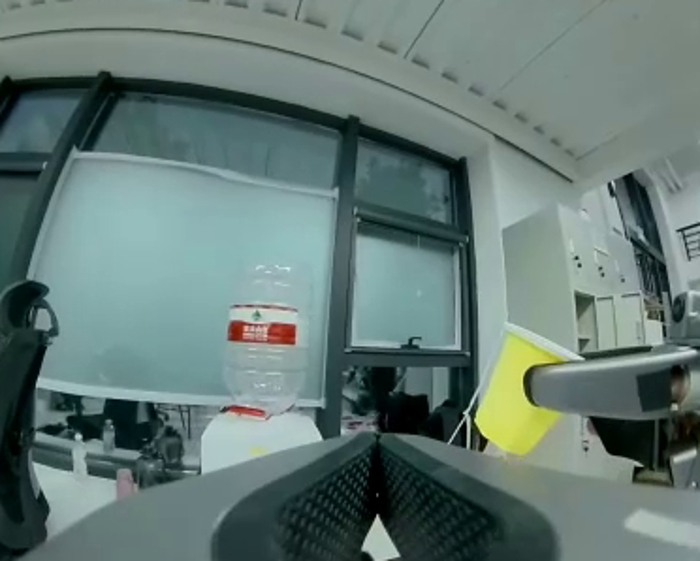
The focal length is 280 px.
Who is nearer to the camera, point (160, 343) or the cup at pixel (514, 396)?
cup at pixel (514, 396)

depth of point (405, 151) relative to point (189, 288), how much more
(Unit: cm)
66

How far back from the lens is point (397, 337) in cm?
156

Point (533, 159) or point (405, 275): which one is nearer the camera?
point (405, 275)

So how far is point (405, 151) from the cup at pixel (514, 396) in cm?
206

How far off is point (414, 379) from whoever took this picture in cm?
164

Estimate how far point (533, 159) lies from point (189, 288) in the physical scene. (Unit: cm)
260

